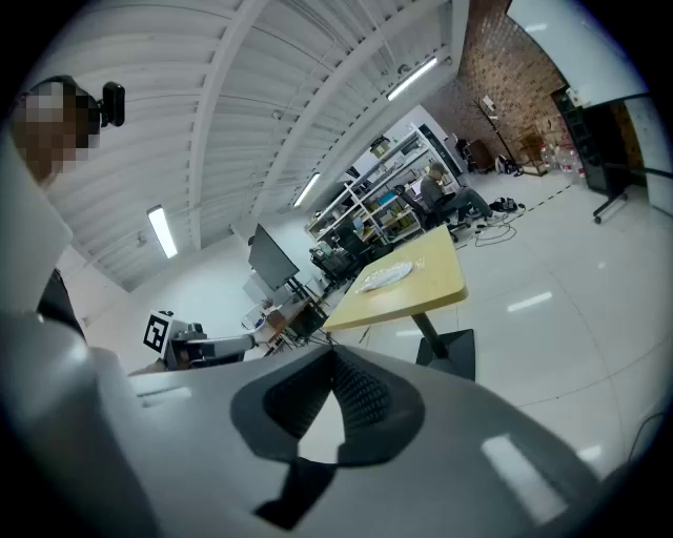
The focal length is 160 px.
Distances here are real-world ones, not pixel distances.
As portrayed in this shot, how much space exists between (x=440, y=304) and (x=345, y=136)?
13.380 ft

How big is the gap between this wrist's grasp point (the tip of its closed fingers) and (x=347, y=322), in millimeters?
550

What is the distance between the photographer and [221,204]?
2.502m

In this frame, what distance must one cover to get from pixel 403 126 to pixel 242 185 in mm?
5956

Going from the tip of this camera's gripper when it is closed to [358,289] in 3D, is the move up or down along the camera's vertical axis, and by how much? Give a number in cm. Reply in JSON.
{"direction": "down", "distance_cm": 6.8}

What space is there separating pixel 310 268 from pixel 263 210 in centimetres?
202.6

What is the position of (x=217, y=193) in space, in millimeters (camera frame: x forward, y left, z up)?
(2198, 2019, 1257)

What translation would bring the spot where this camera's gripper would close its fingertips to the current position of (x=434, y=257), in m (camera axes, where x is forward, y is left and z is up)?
(0.446, -0.388, 0.090)

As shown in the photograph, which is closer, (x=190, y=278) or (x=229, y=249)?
(x=190, y=278)

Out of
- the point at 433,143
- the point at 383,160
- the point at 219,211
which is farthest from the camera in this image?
the point at 433,143

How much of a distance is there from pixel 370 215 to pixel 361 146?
1747 mm

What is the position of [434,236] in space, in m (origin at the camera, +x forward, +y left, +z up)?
(0.711, -0.495, 0.153)

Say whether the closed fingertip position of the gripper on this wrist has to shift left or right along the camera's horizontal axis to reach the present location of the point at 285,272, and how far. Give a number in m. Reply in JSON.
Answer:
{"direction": "left", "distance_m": 0.614}

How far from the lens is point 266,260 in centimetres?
202.5

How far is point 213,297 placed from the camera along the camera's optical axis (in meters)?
2.607

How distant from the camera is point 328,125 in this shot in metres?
2.526

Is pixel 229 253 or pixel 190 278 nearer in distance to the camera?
pixel 190 278

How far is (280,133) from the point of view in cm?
201.9

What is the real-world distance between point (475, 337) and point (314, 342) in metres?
2.105

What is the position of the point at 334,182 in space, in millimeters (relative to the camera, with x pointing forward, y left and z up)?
(4285, 19, 2475)

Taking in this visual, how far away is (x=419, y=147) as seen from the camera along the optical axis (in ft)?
8.200

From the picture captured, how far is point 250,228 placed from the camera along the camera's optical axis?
11.713 feet

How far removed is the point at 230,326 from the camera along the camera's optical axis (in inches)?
102.60

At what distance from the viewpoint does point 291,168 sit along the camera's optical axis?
3167 millimetres

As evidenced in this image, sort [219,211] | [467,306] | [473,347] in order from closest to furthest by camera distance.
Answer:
[473,347], [467,306], [219,211]

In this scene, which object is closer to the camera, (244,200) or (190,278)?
(190,278)

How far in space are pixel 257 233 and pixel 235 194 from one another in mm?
1579
